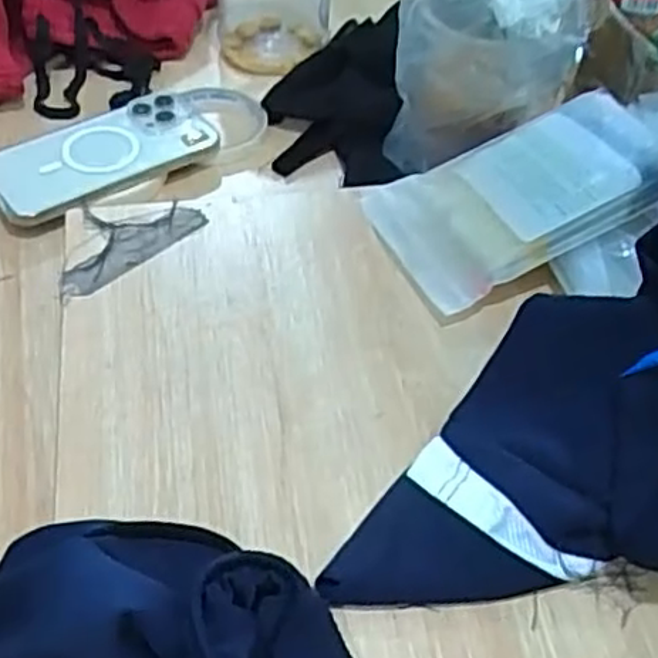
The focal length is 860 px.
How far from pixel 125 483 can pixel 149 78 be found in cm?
41.5

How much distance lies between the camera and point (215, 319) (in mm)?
486

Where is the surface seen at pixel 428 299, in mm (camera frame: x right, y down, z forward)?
(56, -17, 491)

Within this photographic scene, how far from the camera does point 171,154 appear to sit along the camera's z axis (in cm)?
61.8

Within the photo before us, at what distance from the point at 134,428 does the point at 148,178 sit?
23.6cm

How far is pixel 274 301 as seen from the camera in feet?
1.624

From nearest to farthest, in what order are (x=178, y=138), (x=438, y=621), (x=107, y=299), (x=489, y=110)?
(x=438, y=621) < (x=107, y=299) < (x=489, y=110) < (x=178, y=138)

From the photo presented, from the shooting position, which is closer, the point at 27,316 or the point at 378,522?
the point at 378,522

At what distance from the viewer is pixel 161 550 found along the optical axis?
14.58 inches

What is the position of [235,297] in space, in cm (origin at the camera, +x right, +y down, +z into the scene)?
(-5.4, -1.8, 49.7)

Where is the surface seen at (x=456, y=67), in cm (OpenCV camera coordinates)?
(7.9, -16.2, 53.3)

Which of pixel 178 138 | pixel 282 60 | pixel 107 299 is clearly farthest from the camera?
pixel 282 60

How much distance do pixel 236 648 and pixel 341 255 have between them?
0.270m

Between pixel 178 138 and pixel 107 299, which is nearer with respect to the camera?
pixel 107 299

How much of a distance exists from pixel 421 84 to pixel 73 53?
1.014 ft

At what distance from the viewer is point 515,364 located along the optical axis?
427mm

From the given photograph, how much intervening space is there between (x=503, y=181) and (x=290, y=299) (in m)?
0.144

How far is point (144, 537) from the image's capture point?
37.3 centimetres

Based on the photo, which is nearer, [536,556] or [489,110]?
[536,556]

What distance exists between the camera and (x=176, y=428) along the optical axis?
43.1cm

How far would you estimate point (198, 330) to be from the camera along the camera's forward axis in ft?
1.571

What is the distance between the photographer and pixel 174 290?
49.4 cm

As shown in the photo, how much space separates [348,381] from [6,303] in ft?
0.756
